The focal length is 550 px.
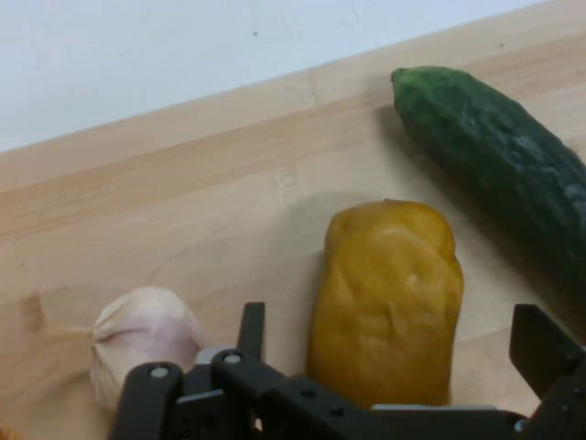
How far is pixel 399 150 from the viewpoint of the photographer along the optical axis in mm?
262

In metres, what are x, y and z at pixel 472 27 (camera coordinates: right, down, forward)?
(0.089, -0.095, 0.277)

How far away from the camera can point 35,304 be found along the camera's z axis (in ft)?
0.817

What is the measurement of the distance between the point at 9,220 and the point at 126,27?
0.367ft

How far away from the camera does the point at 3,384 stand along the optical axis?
241 millimetres

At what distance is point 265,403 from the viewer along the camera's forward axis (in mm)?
114

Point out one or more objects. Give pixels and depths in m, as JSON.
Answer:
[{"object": "pale garlic bulb", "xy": [146, 335], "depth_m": 0.203}, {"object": "potato", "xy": [386, 298], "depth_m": 0.194}]

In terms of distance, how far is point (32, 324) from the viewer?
24.7 cm

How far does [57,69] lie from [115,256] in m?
0.102

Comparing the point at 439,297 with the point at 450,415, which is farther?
the point at 439,297

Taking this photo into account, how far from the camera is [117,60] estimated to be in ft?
0.917

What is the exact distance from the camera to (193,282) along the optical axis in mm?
249

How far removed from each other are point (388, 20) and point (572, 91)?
0.310 feet

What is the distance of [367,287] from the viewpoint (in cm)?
19.7

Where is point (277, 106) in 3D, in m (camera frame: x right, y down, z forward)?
(-0.008, -0.055, 0.270)

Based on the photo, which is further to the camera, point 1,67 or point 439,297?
point 1,67

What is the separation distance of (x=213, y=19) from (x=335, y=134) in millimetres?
88

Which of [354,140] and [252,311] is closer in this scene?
[252,311]
